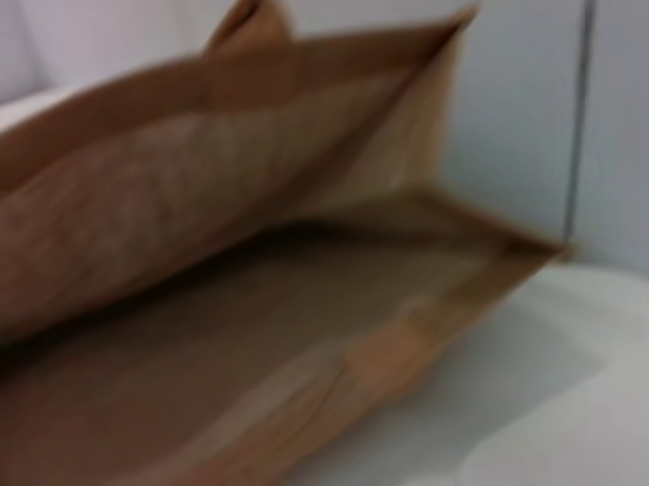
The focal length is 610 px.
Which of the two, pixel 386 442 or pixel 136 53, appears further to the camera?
pixel 136 53

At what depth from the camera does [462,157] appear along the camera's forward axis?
450 millimetres

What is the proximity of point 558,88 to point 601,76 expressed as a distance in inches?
1.06

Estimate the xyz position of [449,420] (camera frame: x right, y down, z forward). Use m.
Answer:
(0.062, 0.088, 0.305)

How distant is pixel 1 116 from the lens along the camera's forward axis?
82.6 centimetres

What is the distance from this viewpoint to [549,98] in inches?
14.98

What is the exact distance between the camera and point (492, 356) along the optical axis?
0.34 meters

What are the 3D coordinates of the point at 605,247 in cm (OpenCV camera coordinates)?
(18.3, 0.3, 40.1)

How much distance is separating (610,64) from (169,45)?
0.46 meters

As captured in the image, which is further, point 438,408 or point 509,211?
point 509,211

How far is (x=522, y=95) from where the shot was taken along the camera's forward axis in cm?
39.3

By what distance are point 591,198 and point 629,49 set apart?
0.10 m

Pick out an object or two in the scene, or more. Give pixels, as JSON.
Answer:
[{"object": "tote", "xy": [202, 305]}]

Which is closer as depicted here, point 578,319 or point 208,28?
point 578,319

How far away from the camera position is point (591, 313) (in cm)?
36.4

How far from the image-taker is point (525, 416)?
302 mm

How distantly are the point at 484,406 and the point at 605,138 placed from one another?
17.7cm

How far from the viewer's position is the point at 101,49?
2.502 feet
